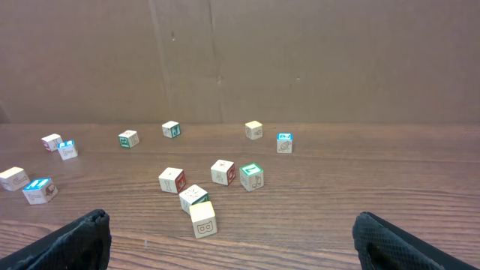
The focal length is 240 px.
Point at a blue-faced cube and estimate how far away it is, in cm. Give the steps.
Position in the image: (283, 137)
Edge pixels: (285, 133), (285, 152)
Size in the image = 152 - 133 = 19 px
True size ≈ 3.9 cm
Distance from the camera = focal length · true size / size in the image = 240 · 3.9 / 19 = 49.3 cm
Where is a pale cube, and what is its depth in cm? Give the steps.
Position in the image: (202, 213)
Edge pixels: (200, 203), (207, 236)
Size in the image = √((207 - 200)² + (236 - 203)²) = 34 px
True size ≈ 4.2 cm
Distance from the camera = focal length · true size / size in the image = 240 · 4.2 / 34 = 29.6 cm
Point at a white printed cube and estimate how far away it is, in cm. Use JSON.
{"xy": [40, 190], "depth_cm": 39.1}
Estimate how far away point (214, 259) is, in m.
0.286
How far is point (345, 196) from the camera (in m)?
0.364
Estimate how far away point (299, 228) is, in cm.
31.7
